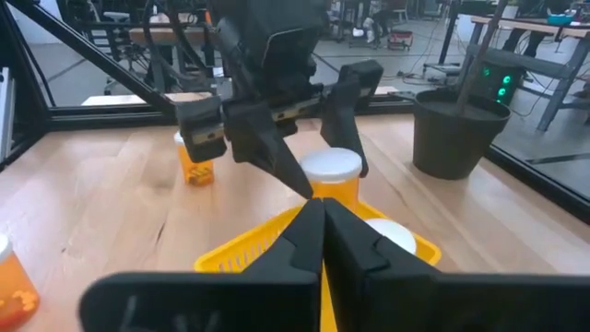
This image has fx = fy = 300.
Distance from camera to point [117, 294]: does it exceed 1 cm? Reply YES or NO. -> YES.
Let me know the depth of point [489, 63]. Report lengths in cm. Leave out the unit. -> 296.5
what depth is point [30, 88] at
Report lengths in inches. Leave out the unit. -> 19.0
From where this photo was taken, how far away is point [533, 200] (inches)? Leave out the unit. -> 15.3
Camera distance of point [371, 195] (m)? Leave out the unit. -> 0.391
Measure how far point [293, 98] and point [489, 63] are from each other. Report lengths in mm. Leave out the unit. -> 3477
